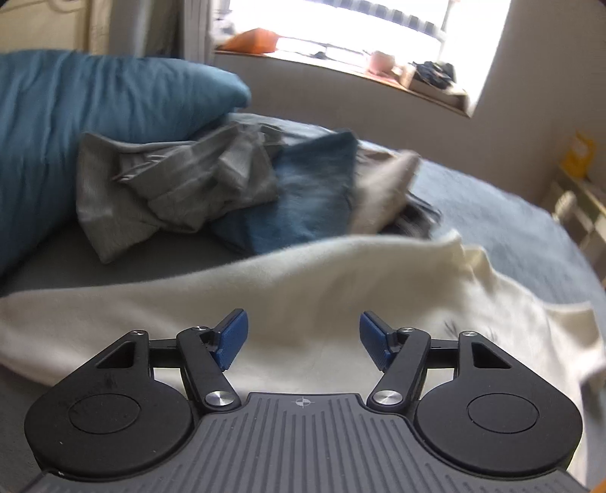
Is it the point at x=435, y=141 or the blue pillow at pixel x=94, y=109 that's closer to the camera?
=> The blue pillow at pixel x=94, y=109.
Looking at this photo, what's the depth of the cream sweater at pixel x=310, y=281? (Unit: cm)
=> About 30.0 cm.
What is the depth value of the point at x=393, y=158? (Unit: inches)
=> About 16.5 in.
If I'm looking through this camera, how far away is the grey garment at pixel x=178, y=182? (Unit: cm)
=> About 33.1 cm.
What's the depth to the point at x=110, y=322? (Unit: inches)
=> About 9.7 in.
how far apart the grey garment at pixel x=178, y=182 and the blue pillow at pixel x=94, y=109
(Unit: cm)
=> About 22.4 cm.
